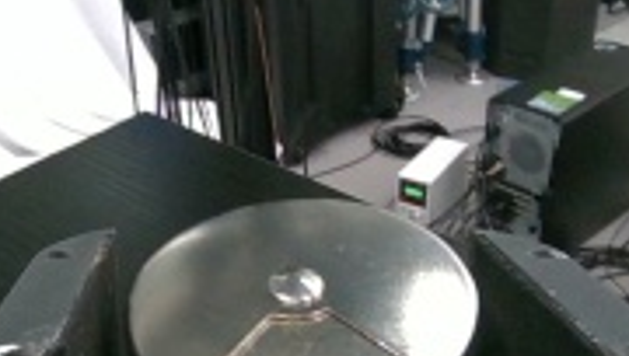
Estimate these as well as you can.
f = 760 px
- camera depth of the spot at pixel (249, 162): 27.8 cm
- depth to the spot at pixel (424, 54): 233.4 cm
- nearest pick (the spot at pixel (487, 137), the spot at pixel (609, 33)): the spot at pixel (487, 137)
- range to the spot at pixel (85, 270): 8.6 cm
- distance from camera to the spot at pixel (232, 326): 7.2 cm
